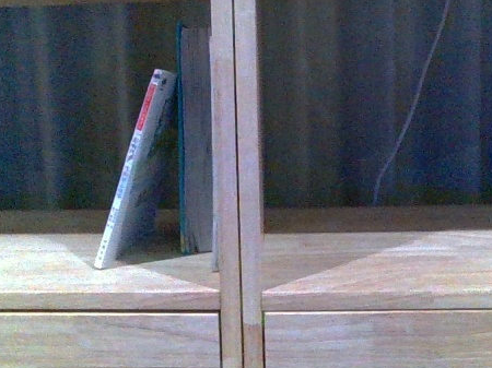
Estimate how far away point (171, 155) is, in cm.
49.1
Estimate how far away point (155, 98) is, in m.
0.420
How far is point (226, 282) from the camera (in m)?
0.381
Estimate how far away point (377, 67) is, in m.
0.843
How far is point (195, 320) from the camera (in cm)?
38.2
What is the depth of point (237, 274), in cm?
38.3
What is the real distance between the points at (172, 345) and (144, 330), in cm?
2.9
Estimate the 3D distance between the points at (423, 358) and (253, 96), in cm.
28.2
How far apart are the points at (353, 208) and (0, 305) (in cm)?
55.6
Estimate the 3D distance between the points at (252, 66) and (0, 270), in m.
0.340
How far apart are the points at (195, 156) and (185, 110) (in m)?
0.052
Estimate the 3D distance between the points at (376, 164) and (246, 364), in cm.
42.1
